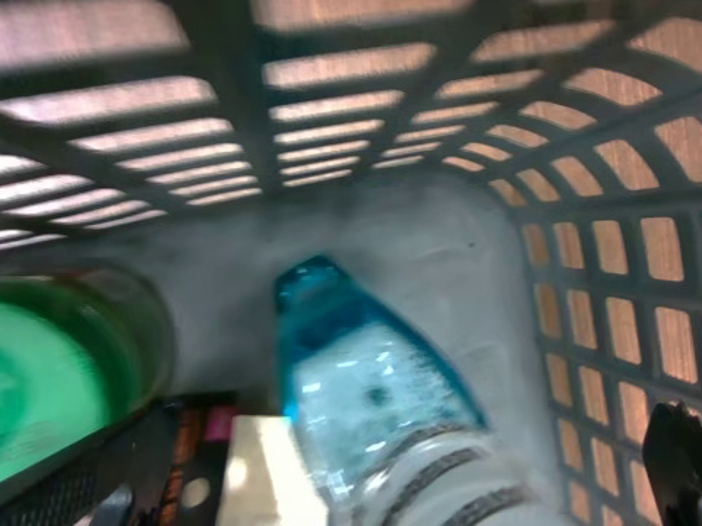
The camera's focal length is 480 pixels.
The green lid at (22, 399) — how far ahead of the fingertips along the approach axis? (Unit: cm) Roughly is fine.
2 cm forward.
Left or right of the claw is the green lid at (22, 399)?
I'd say left.
